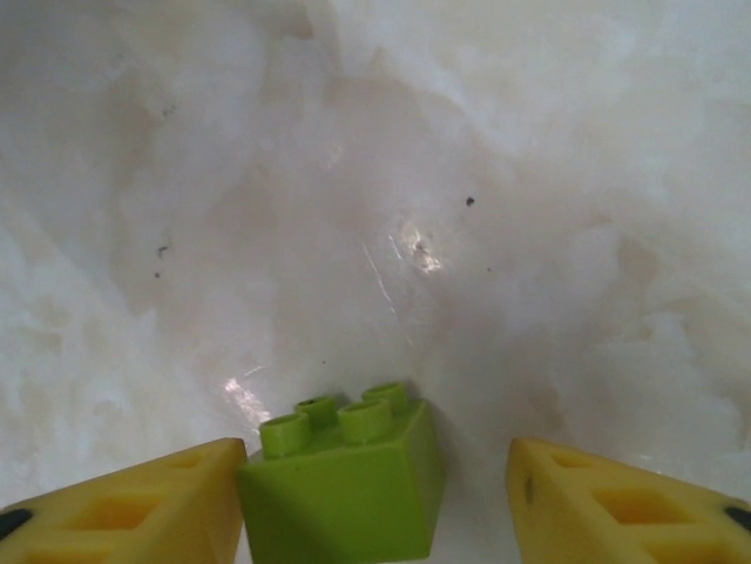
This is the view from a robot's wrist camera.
Please tell me the depth of the lime brick seen at (346, 487) as seen from the camera.
about 8 cm
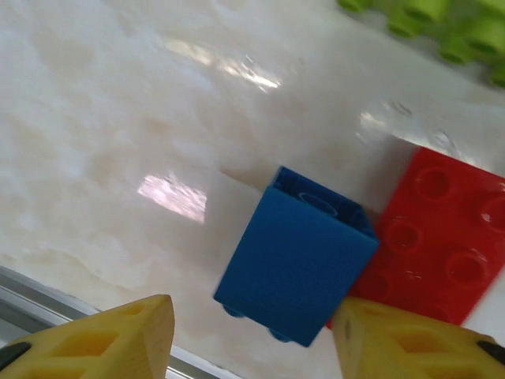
Please tell me the depth of the blue brick seen at (296, 257) as seen from the camera.
about 8 cm
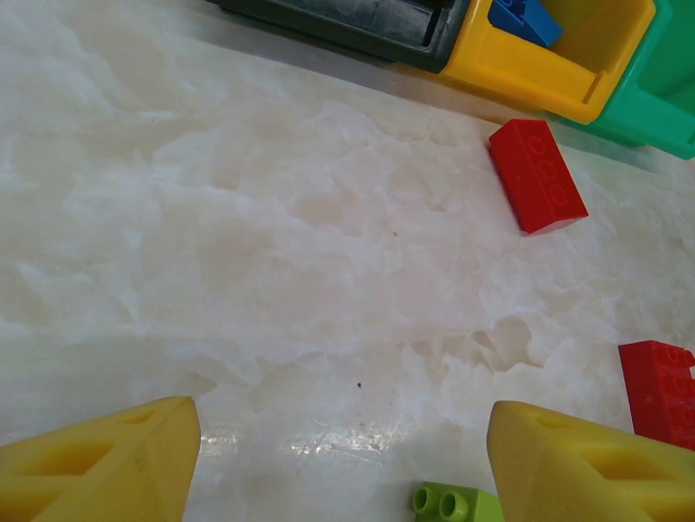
Please tell me the depth of the green brick seen at (456, 504) as seen from the camera.
about 14 cm
